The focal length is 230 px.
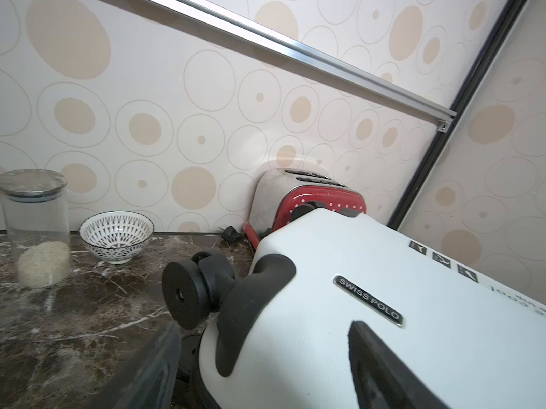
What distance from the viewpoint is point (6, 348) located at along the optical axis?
0.257 metres

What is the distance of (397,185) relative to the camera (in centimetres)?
85.9

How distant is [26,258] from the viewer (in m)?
0.303

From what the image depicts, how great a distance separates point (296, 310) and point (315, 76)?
20.76 inches

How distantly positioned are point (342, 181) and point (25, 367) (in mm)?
745

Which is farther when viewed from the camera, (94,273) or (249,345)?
(94,273)

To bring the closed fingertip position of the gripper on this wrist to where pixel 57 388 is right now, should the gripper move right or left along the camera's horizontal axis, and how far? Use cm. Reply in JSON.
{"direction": "left", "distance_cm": 23.5}

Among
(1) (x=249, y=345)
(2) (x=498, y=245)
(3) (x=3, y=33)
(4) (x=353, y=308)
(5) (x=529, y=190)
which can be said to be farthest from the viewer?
(2) (x=498, y=245)

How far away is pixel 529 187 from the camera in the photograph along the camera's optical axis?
631 millimetres

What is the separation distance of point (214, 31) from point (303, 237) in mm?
406

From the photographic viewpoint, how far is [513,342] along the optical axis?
20.2 centimetres

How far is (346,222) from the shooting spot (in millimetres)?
312

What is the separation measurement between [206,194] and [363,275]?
44.1cm

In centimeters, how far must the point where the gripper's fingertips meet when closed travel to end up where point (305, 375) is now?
5.9

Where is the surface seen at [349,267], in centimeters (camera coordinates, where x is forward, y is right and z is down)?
(22.3, 7.2, 5.6)

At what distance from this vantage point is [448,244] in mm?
778

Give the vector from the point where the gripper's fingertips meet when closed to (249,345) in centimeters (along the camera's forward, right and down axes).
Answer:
(4.6, -1.0, 3.1)

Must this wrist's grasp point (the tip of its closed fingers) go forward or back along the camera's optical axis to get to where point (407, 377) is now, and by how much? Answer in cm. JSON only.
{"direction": "back", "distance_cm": 2.8}

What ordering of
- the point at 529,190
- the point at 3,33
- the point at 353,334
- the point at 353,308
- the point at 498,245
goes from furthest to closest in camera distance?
the point at 498,245, the point at 529,190, the point at 3,33, the point at 353,308, the point at 353,334

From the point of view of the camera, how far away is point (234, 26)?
1.328ft

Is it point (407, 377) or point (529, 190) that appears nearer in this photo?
point (407, 377)

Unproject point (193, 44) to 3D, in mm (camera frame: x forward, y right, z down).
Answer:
(419, -149, -278)

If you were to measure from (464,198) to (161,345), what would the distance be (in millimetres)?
931

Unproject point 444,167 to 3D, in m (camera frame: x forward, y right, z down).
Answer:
(0.803, 0.580, -0.118)

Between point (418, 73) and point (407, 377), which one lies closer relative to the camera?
point (407, 377)

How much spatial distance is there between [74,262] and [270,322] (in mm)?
419

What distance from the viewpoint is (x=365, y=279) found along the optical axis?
21.4cm
